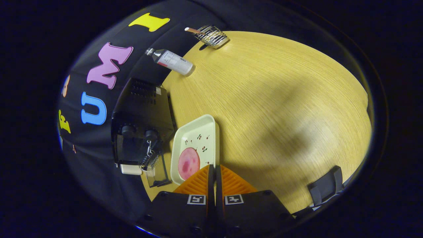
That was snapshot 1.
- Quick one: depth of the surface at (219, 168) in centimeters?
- 12.9cm
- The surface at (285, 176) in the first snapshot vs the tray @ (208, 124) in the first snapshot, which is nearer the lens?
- The surface at (285, 176) in the first snapshot
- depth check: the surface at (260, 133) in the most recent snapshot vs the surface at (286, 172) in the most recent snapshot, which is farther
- The surface at (260, 133) in the most recent snapshot
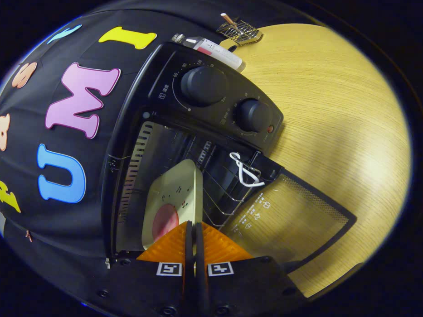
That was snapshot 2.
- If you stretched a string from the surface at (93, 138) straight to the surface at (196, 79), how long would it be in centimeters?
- 62.9cm
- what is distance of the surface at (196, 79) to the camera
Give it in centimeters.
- 9.3cm
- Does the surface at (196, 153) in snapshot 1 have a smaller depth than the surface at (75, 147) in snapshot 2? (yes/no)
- Yes
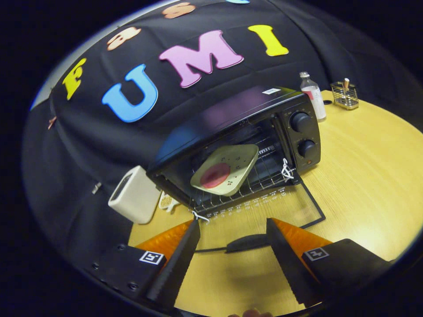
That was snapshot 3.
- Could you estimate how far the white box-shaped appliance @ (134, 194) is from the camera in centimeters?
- 43.9cm
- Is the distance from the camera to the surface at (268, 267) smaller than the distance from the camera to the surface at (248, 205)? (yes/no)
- Yes
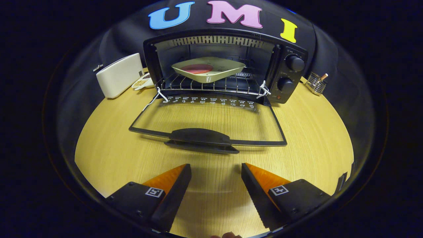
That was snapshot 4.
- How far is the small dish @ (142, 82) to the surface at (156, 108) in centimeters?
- 19.0cm
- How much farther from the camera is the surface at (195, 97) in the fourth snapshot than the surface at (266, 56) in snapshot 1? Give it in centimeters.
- 9.4cm
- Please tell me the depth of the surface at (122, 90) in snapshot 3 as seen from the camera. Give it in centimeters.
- 59.5cm
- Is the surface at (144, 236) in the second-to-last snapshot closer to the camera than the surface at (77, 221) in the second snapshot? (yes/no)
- Yes
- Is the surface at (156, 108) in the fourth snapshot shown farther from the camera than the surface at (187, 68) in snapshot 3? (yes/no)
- No
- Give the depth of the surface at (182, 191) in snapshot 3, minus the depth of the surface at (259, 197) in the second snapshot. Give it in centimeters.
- 9.7cm
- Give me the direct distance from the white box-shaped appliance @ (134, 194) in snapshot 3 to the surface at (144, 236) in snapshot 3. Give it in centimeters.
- 18.1cm
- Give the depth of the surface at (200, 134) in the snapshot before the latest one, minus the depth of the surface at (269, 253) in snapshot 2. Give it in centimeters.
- 7.6cm
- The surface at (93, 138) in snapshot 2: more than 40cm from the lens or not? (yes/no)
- Yes
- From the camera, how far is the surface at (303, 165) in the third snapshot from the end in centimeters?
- 17.0cm
